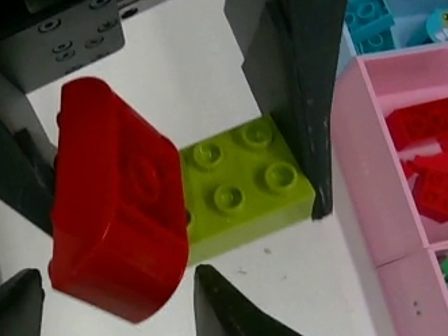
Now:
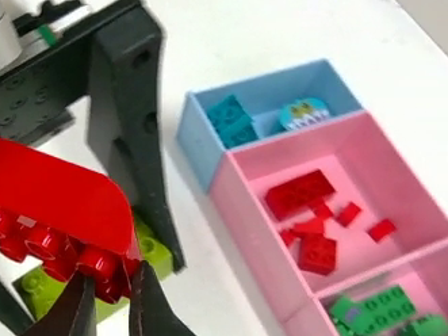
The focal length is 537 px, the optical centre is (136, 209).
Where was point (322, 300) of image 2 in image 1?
[437, 253]
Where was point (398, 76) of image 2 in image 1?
out of view
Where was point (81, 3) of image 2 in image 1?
out of view
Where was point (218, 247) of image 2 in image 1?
hidden
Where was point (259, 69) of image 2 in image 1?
out of view
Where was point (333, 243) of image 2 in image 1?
out of view
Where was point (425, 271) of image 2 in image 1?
out of view
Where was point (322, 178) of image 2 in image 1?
out of view
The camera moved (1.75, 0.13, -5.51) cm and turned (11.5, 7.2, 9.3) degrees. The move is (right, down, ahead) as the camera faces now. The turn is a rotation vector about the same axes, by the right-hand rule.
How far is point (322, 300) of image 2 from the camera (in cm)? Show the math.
Same point in image 1: (437, 253)
Lens distortion: small
With the camera's turn undone = (437, 253) rotated by (-11.5, -7.2, -9.3) degrees = (372, 315)
Disparity in x = 372 - 322 = 50 px
Pixels from centre = 372 - 136 = 236 px
Depth = (focal length * move right - pixels from centre * move ahead) / disparity = (537 * 1.75 - 236 * (-5.51)) / 50 = (939.75 - (-1300.36)) / 50 = 2240.11 / 50 = 44.8 cm
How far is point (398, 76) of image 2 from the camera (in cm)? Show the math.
Same point in image 1: out of view, so can't triangulate
Estimated depth ~ 66.6 cm
